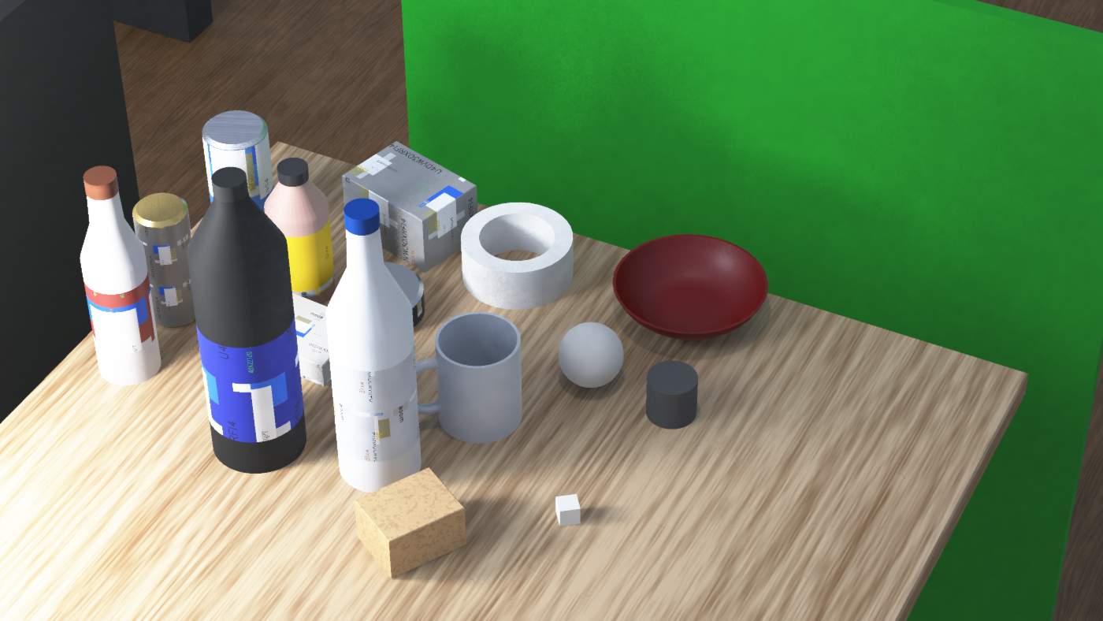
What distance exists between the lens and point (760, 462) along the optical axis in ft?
7.396

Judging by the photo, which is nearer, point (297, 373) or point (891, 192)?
point (297, 373)

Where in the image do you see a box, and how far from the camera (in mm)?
(414, 203), 2444 mm

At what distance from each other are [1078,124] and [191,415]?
95.3 centimetres

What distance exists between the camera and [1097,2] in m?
4.243

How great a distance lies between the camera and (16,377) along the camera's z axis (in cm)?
269.7

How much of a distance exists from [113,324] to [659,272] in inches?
21.51

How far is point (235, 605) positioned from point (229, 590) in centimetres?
1.9

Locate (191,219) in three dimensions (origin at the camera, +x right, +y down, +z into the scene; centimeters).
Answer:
(-56.2, -14.2, 379.7)

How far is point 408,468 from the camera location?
2224 mm

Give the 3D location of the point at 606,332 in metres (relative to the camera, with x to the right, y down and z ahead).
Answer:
(0.052, 0.021, 2.304)

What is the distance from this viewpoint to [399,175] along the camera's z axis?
247.9 centimetres

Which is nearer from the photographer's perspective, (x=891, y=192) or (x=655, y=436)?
(x=655, y=436)

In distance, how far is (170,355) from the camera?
2.374m

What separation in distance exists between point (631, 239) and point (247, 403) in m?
0.815

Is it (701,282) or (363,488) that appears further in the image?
(701,282)

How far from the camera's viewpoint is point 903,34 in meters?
2.539

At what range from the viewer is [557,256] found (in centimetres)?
240.9
